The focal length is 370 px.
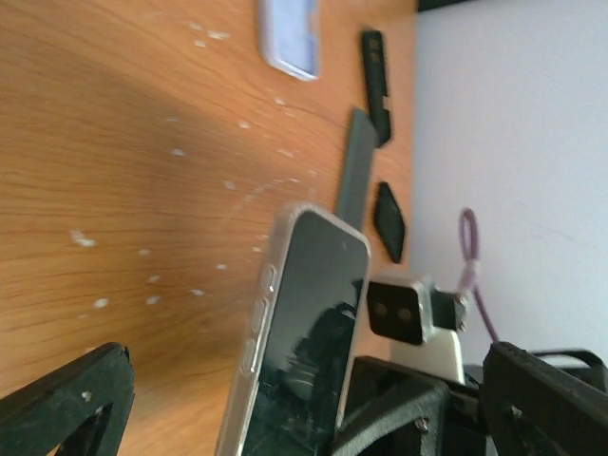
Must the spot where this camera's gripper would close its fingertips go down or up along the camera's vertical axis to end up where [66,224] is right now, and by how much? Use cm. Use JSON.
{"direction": "up", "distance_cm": 3.7}

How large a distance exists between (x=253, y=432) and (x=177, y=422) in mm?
108

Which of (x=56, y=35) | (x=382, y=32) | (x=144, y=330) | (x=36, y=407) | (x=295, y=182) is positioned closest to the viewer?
(x=36, y=407)

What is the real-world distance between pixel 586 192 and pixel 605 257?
11.5cm

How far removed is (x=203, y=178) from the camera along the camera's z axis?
232mm

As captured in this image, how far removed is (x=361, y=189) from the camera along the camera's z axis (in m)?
0.463

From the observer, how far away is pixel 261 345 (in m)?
0.138

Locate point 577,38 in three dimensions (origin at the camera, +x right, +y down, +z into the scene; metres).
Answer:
(0.483, -0.333, 0.643)

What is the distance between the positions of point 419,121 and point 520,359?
0.759 meters

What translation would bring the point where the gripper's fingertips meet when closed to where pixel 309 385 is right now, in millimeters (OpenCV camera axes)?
(2, 33, 65)

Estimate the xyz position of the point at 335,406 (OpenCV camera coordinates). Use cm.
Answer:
(1.7, 8.5, 17.7)

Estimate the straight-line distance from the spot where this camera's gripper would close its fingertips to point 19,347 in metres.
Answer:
0.123

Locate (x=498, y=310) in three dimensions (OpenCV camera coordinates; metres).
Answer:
(0.372, 0.153, 0.695)

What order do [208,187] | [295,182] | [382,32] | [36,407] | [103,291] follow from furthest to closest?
1. [382,32]
2. [295,182]
3. [208,187]
4. [103,291]
5. [36,407]

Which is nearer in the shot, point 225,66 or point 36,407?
point 36,407

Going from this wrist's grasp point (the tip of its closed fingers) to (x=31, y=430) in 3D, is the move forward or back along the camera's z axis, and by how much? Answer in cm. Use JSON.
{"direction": "back", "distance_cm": 3.3}

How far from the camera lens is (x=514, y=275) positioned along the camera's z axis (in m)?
0.682

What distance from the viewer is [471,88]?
72.2cm

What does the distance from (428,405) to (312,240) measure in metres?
0.125

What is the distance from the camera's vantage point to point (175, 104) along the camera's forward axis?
0.210 metres

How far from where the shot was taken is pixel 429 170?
755mm

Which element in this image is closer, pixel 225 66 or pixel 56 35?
pixel 56 35

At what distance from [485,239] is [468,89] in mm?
296

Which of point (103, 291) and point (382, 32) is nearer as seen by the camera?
point (103, 291)

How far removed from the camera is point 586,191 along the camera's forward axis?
0.632 metres

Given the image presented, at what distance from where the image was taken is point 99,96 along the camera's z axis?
0.560 ft

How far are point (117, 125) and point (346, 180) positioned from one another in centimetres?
28.0
